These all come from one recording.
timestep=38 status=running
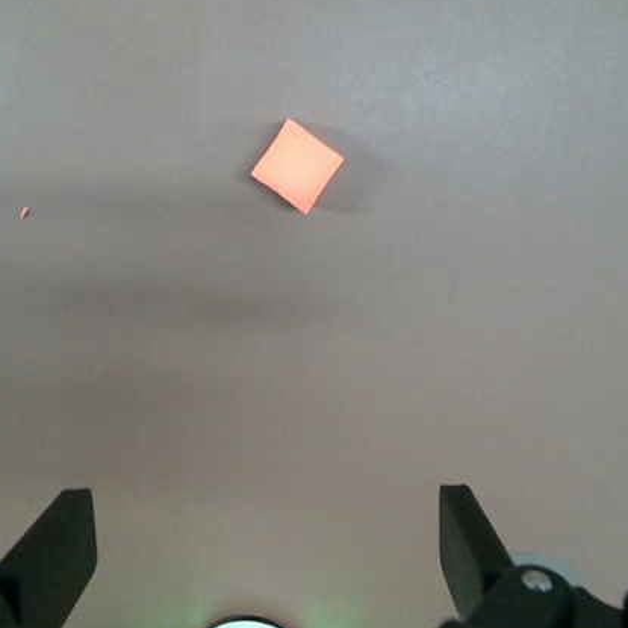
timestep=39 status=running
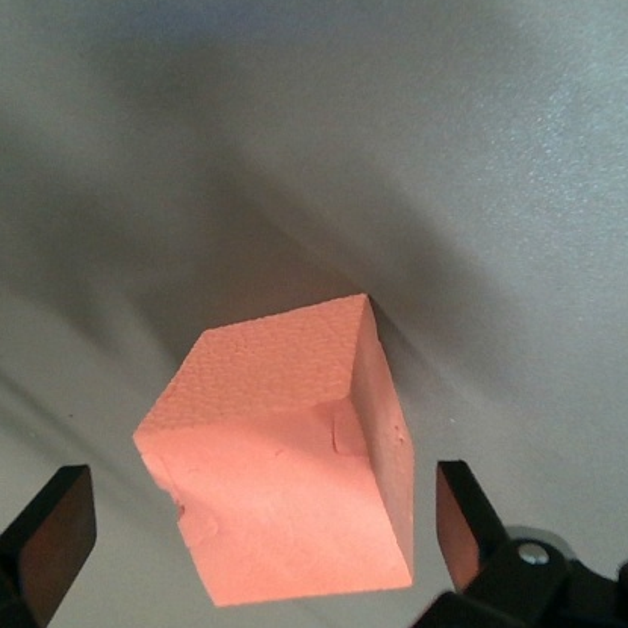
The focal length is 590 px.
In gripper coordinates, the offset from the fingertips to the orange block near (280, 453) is 0.4 cm right, 2.0 cm up and 1.8 cm back.
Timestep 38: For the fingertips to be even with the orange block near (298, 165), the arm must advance 37.6 cm.
